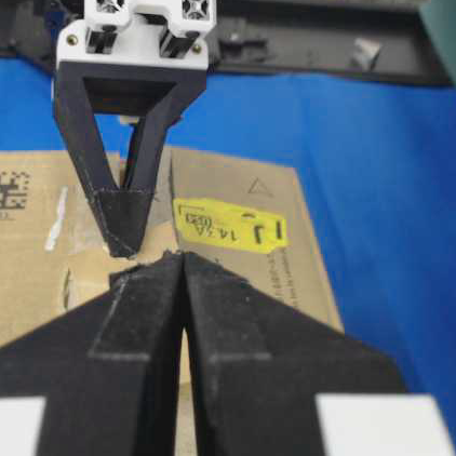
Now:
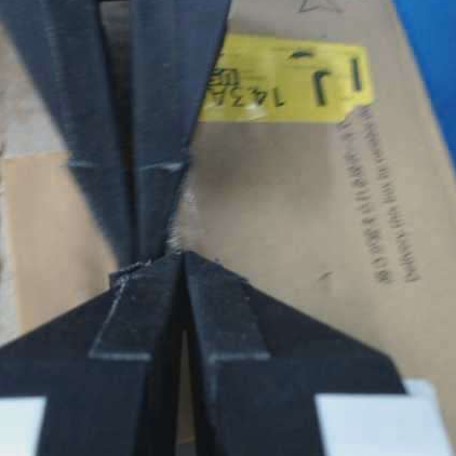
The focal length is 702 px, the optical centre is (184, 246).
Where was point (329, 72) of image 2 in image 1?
[263, 227]
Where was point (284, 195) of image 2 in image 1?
hidden
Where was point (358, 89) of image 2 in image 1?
[279, 238]
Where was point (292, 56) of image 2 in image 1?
[242, 215]
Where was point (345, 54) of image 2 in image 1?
[273, 218]
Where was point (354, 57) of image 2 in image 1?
[278, 221]
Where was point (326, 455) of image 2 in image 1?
on the gripper
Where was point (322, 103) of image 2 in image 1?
[258, 242]
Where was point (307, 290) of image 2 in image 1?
hidden
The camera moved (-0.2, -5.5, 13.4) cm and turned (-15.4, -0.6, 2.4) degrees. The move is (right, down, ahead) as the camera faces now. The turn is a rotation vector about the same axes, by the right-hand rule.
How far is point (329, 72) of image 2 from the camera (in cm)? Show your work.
Same point in image 1: (263, 227)
Lens distortion: small
With the camera's turn undone = (263, 227) rotated by (15.4, 0.6, -2.4) degrees = (269, 28)
Disparity in x = 269 - 329 = -60 px
Pixels from centre = 269 - 184 = 85 px
Depth = (focal length * move right - pixels from centre * move ahead) / disparity = (702 * (-0.2) - 85 * 13.4) / (-60) = (-140.4 - 1139) / (-60) = -1279.4 / (-60) = 21.3 cm
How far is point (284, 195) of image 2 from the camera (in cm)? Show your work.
Same point in image 1: hidden, so can't triangulate
Depth by eye ~ 19.1 cm
